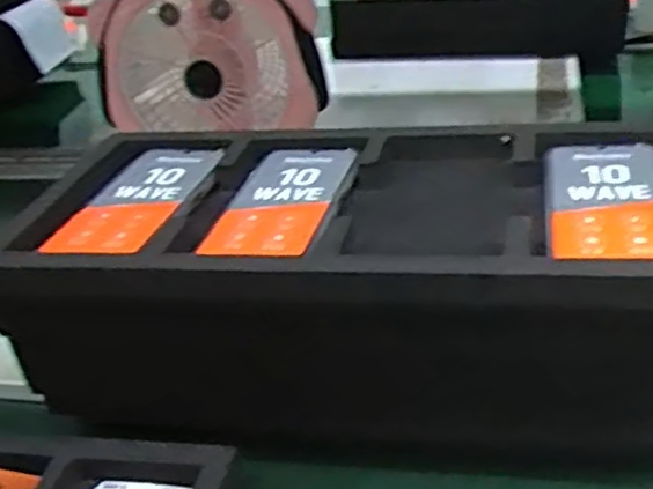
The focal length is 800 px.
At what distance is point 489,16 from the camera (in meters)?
1.305

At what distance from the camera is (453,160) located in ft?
2.059

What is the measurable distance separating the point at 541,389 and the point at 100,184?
0.375m

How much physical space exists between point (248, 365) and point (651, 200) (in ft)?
0.949

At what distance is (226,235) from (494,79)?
764 mm

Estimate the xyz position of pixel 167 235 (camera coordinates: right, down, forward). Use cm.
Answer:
(-10.7, -0.6, 54.2)

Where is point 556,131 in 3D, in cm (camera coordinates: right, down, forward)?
(17.7, -8.7, 60.8)

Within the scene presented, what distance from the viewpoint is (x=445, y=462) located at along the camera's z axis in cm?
56.2

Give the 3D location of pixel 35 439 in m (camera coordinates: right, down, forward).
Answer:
(-0.217, 0.146, 0.602)

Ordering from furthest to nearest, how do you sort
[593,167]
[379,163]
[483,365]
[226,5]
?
[226,5] > [379,163] > [593,167] > [483,365]

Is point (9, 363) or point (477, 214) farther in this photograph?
point (9, 363)

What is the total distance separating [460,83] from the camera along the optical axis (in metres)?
1.197

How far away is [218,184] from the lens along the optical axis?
63.7 centimetres

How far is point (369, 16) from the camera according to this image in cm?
131.6

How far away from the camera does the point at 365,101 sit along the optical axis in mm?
1221

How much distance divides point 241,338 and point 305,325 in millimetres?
48

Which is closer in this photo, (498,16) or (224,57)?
(224,57)

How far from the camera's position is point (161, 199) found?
2.005ft

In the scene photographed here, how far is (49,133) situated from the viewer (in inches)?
48.72

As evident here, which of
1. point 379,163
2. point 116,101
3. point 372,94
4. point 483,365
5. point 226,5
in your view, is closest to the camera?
point 483,365

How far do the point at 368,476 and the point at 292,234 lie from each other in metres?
0.186

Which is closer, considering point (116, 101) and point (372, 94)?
point (116, 101)

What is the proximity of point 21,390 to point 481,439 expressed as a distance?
39.0cm
